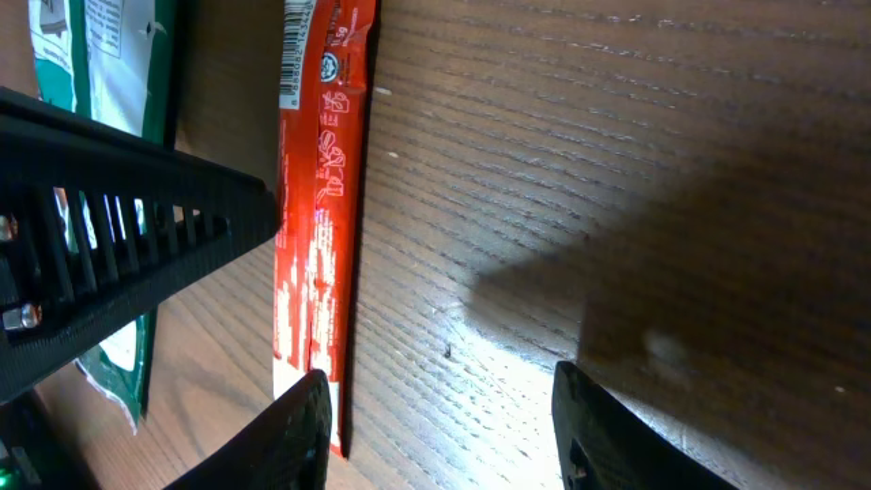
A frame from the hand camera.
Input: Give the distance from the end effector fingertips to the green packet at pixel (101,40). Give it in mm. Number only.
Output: 197
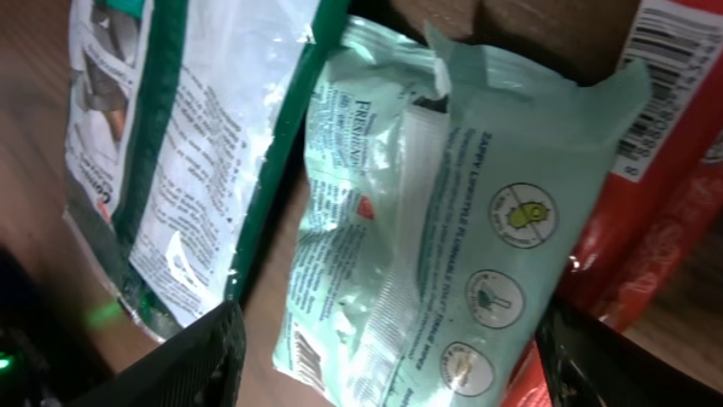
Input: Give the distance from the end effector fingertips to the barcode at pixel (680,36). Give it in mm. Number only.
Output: 88
